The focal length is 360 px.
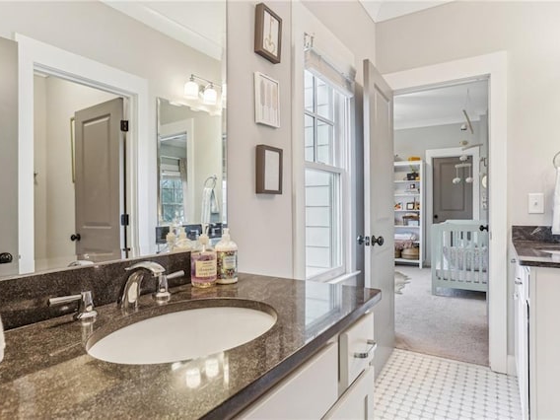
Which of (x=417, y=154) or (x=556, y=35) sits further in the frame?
(x=417, y=154)

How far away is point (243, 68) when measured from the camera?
1.44 m

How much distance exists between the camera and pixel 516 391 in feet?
6.87

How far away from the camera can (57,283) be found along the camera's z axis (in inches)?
32.8

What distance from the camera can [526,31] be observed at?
2.26m

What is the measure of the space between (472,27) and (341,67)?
41.6 inches

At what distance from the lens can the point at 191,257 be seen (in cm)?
116

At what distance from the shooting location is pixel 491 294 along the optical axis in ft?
7.73

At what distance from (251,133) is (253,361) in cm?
105

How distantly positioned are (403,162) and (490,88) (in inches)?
161

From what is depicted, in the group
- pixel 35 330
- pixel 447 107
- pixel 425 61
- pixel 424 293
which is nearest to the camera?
pixel 35 330

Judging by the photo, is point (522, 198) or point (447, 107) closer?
point (522, 198)

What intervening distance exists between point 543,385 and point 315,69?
178 centimetres

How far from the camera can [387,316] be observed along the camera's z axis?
2.48m

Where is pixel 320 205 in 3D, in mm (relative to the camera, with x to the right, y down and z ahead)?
(257, -28, 2252)

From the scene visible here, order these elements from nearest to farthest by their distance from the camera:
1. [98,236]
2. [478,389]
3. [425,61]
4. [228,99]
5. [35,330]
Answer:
[35,330]
[98,236]
[228,99]
[478,389]
[425,61]

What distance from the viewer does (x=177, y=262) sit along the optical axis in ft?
3.84

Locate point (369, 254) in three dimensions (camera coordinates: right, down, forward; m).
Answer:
(0.53, 0.27, 2.15)

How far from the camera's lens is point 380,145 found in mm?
2390

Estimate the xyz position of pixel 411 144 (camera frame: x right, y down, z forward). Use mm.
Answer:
(2394, -1192, 6515)

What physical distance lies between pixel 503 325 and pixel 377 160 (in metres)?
1.36

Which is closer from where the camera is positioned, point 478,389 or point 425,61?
point 478,389

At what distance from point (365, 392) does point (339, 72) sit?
1757 mm
